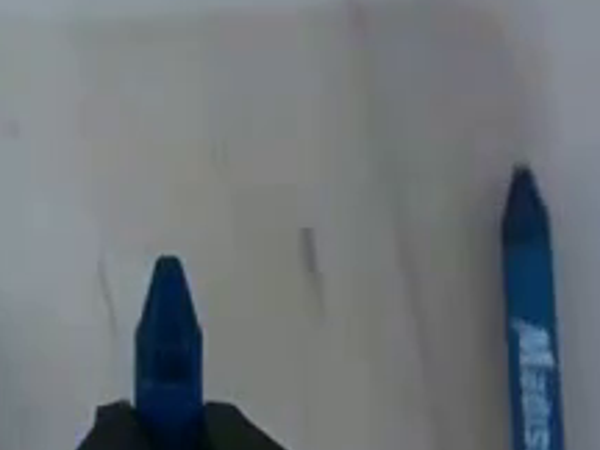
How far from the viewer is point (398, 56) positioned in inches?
6.68

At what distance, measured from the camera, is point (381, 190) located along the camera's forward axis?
167 millimetres

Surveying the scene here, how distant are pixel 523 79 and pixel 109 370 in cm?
8.9

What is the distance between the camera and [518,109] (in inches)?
6.76

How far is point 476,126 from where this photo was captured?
0.559ft

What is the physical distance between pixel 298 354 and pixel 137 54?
61 mm

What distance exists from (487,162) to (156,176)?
2.27 inches

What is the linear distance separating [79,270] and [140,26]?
0.046 metres

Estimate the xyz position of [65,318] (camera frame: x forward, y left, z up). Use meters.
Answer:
(0.157, 0.042, -0.017)

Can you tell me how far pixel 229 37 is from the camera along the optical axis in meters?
0.166

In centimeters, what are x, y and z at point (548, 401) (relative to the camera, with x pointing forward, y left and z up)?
(16.0, -4.0, -2.9)

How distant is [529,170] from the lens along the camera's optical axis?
0.169 metres

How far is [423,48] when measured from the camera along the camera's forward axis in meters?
0.170

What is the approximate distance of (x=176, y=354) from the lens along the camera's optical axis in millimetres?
99

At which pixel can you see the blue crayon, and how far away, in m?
[165,351], 0.099 m
